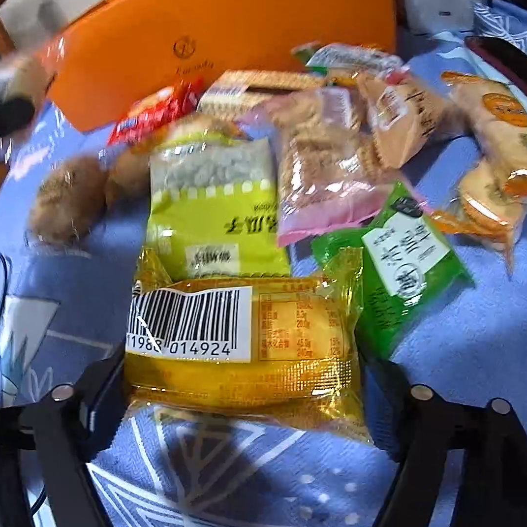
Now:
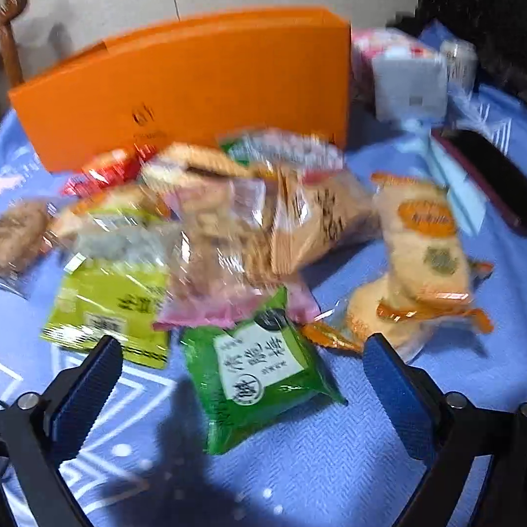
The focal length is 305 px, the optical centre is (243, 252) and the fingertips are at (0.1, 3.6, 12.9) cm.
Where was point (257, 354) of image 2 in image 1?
[409, 241]
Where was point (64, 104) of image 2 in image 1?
[93, 54]
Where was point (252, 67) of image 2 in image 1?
out of view
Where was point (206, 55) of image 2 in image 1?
out of view
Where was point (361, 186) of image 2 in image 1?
[434, 85]
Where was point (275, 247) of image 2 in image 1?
[381, 143]
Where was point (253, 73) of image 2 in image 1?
out of view
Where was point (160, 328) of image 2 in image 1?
[284, 243]
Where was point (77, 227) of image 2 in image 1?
[145, 165]
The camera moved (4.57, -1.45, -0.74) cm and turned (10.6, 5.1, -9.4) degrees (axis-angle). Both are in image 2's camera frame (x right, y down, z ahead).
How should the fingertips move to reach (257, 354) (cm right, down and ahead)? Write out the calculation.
Match in image 1: (409, 241)
Lens distortion: too large to triangulate
Depth ≈ 11.2 cm
Right of the camera ≈ 0.5 cm
Down from the camera ≈ 3.9 cm
From the fingertips = (right, down, depth) - fingertips = (0.5, 3.9, 11.2) - (0.1, 3.6, 12.9) = (0.4, 0.3, -1.7) cm
Between the fingers? yes
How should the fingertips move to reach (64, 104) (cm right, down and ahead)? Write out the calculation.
Match in image 1: (93, 54)
Lens distortion: too large to triangulate
Depth ≈ 22.9 cm
Right of the camera ≈ -17.2 cm
Down from the camera ≈ -14.2 cm
From the fingertips = (right, down, depth) - fingertips = (-17.2, -14.2, 22.9) - (0.1, 3.6, 12.9) = (-17.3, -17.8, 10.0) cm
Between the fingers? no
